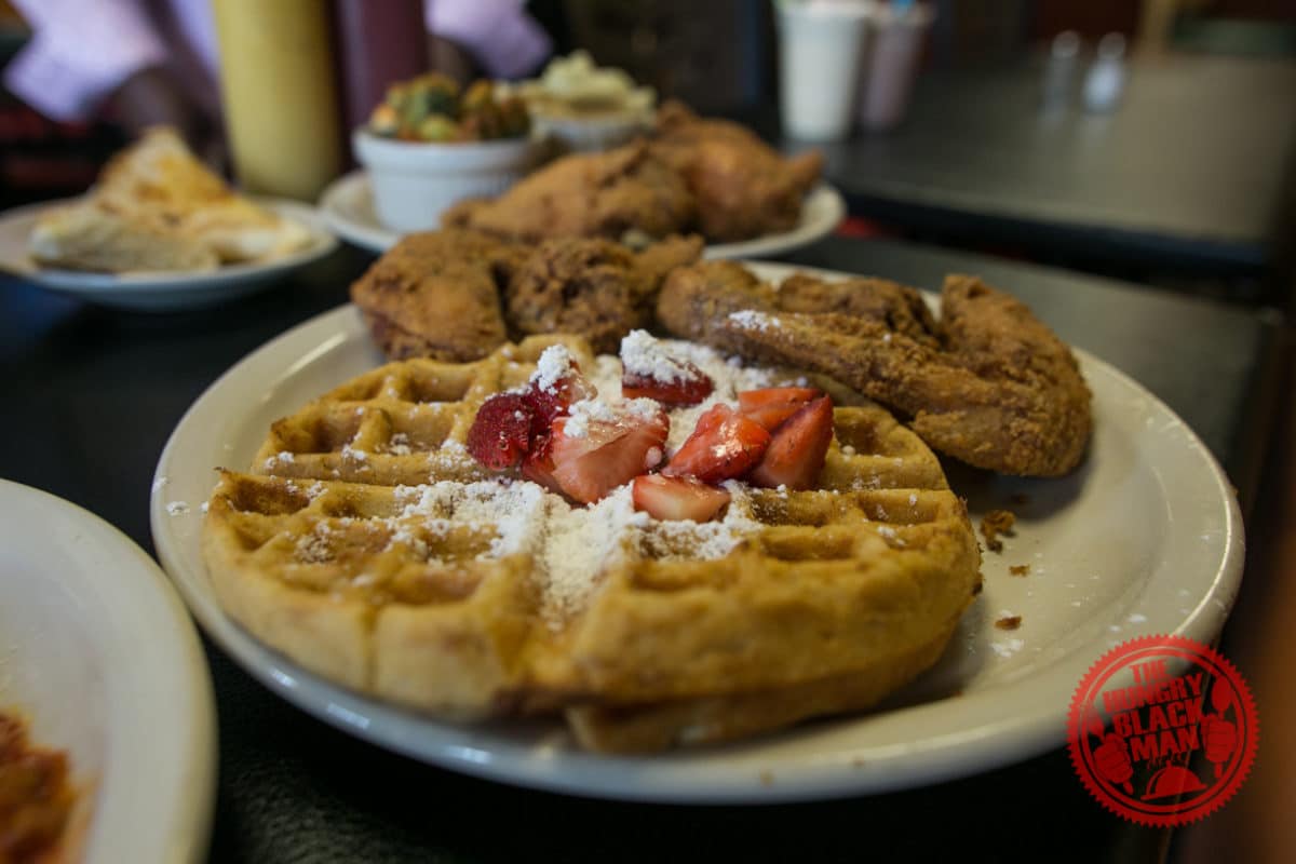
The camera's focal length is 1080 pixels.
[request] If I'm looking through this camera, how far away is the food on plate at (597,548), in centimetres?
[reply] 24.5 cm.
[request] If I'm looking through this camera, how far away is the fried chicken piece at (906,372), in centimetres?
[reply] 30.9 cm.
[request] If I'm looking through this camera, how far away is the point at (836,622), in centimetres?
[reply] 21.7 cm.
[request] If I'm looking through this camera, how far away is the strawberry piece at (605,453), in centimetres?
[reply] 26.5 cm.
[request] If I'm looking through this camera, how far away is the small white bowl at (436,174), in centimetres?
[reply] 51.7 cm.
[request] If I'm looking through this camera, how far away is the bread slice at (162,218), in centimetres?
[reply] 47.8 cm.
